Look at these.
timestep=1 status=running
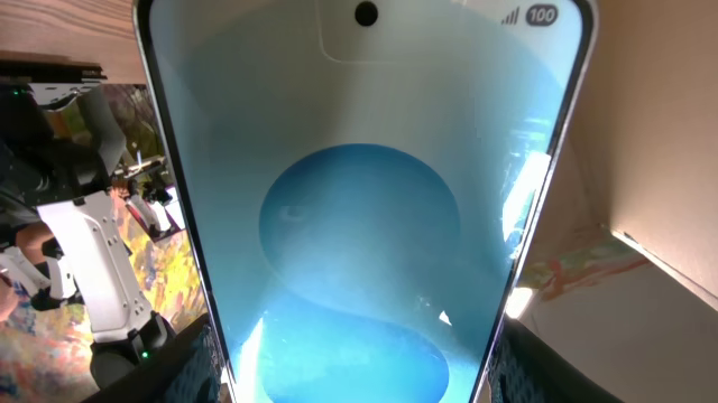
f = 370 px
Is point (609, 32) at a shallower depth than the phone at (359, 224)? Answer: no
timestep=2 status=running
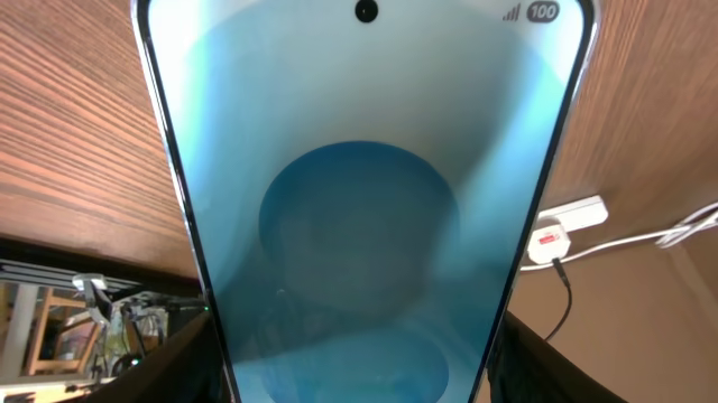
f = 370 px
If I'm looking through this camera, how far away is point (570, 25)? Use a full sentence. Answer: From the viewpoint of this photo, point (570, 25) is 2.2 in away.
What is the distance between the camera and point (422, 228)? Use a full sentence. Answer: Judging by eye, point (422, 228) is 2.9 in from the camera.
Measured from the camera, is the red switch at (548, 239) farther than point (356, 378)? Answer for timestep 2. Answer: yes
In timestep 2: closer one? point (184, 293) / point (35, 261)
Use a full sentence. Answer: Looking at point (184, 293) and point (35, 261), what sits nearer the lens is point (35, 261).
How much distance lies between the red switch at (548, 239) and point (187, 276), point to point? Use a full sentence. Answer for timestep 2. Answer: From the red switch at (548, 239) to point (187, 276) it is 18.0 in.
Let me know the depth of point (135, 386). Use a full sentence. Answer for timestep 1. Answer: Point (135, 386) sits 2.3 in from the camera.
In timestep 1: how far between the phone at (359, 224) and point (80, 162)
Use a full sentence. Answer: Point (80, 162) lies at a distance from the phone at (359, 224) of about 19.7 in.
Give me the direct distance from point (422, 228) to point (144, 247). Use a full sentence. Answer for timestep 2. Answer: The segment joining point (422, 228) and point (144, 247) has a length of 15.3 in.
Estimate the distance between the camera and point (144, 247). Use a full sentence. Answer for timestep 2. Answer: The estimated depth of point (144, 247) from the camera is 14.9 in.
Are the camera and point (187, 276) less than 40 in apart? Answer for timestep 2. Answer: yes
